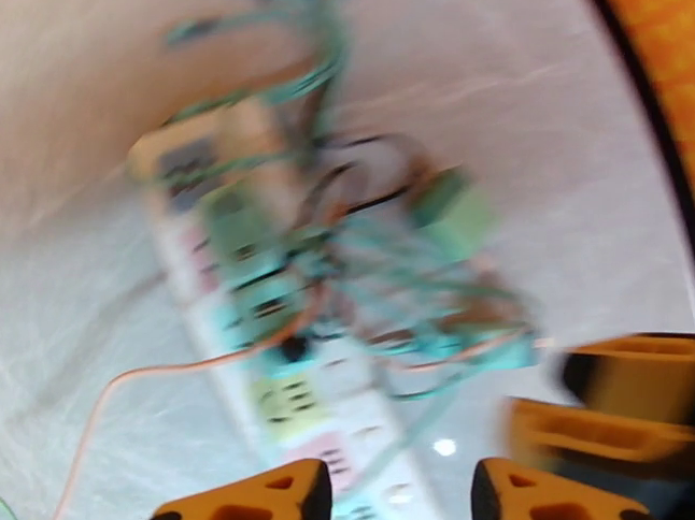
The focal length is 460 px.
Input: Excluding the object nearer the left edge of the view, which one remains, the long white power strip at (324, 412) or the teal plug at (450, 212)?
Output: the teal plug
Input: To pan the camera from the teal plug at (450, 212) toward the long white power strip at (324, 412), which way should it turn, right or left?
Output: left
